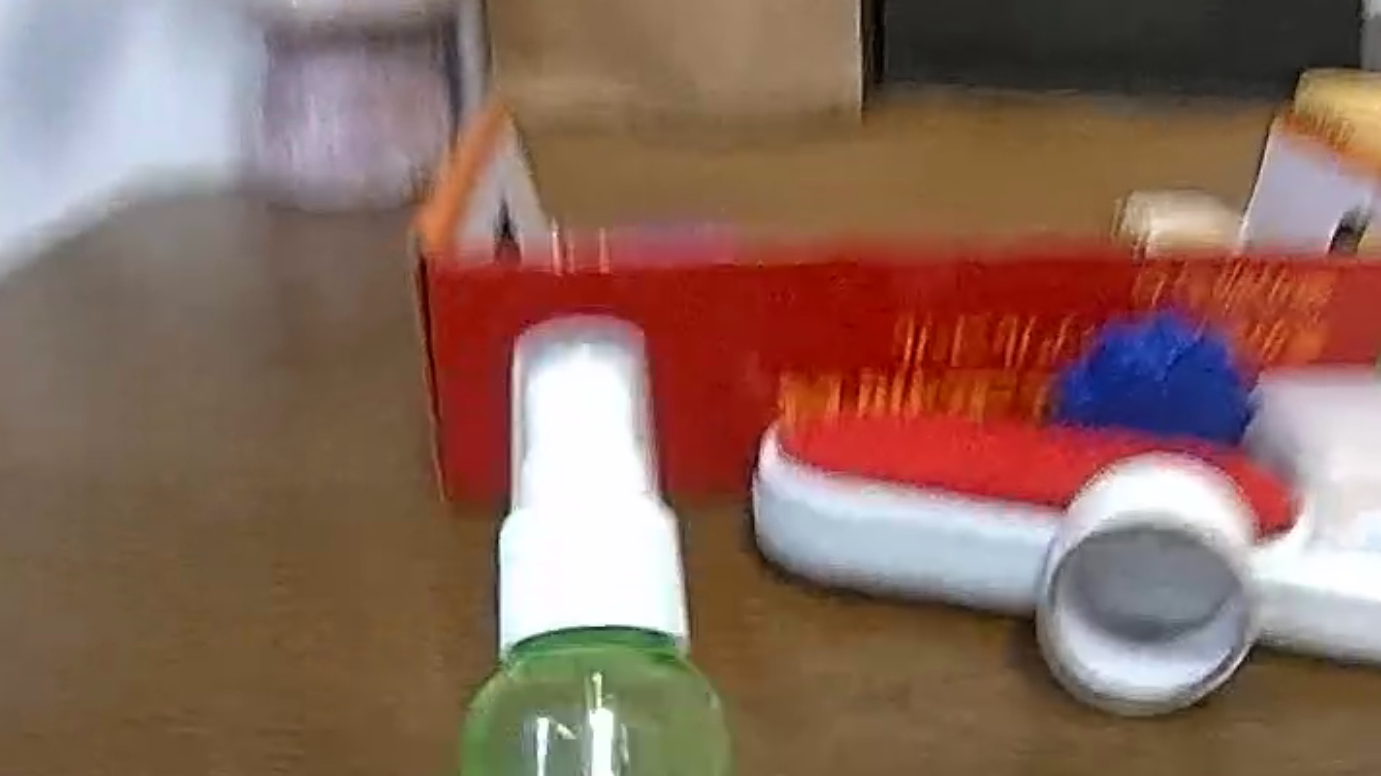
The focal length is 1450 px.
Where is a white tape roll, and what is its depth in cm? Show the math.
Location: (1147, 619)
Endpoints: (1146, 458), (1146, 712)
Size in the image = 712 - 458 = 254 px
True size ≈ 5.2 cm
Distance = focal length × true size / size in the image = 1450 × 5.2 / 254 = 29.7 cm
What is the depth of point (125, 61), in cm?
85.4
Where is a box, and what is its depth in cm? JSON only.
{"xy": [908, 258], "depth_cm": 35.1}
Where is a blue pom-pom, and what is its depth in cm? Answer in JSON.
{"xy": [1147, 373], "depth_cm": 33.8}
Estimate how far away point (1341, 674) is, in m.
0.290
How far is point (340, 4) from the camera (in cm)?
70.2
